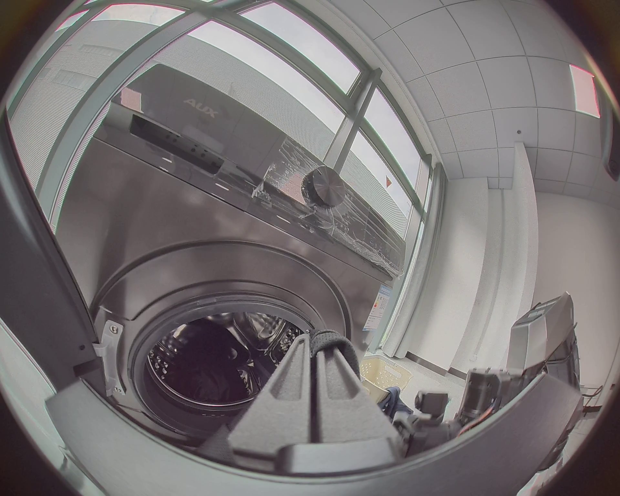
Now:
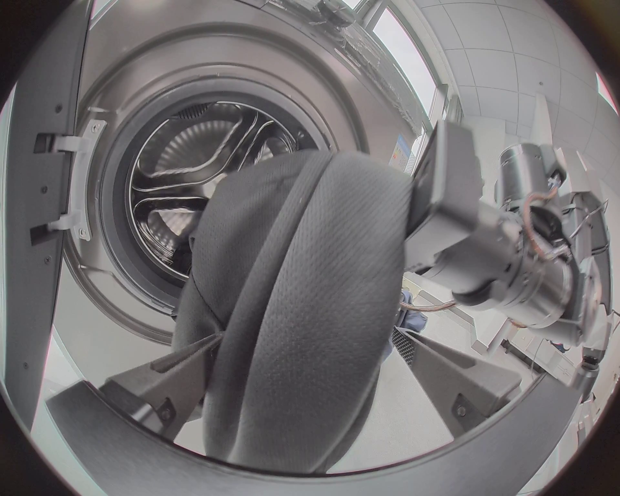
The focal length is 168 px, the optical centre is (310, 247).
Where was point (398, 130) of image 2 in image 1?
[380, 282]
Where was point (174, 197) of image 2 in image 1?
hidden
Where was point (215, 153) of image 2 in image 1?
hidden
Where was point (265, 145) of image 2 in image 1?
hidden
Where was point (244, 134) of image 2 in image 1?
hidden
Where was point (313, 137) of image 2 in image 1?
[300, 327]
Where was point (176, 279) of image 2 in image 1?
[188, 407]
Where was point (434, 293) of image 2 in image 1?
[432, 361]
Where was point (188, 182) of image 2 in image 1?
hidden
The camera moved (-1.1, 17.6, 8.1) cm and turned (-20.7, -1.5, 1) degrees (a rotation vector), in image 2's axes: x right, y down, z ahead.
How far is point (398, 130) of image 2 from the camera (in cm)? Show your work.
Match in image 1: (380, 282)
Lens distortion: too large to triangulate
Estimated depth ≈ 26.2 cm
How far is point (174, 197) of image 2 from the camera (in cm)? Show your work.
Match in image 1: hidden, so can't triangulate
Estimated depth ≈ 35.1 cm
